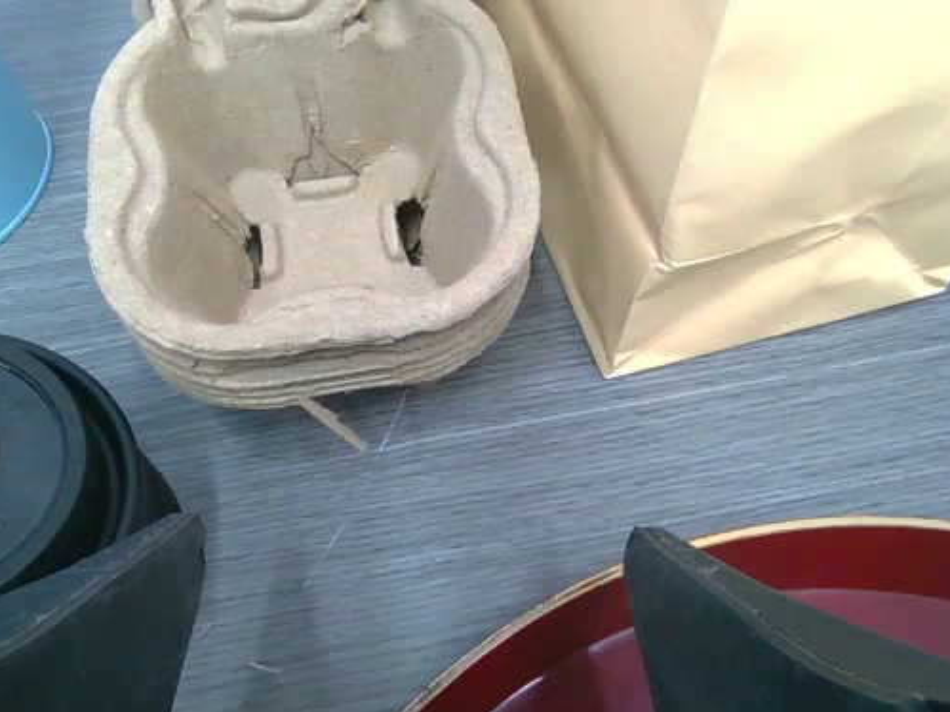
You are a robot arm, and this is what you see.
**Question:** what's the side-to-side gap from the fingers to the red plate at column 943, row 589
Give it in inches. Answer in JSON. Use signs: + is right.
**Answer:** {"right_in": 5.2}

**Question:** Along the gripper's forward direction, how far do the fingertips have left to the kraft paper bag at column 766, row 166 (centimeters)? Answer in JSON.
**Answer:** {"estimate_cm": 6.3}

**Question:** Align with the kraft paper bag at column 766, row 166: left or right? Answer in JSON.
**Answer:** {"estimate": "right"}

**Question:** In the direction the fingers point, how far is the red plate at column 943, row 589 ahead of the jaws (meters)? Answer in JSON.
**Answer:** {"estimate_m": 0.011}

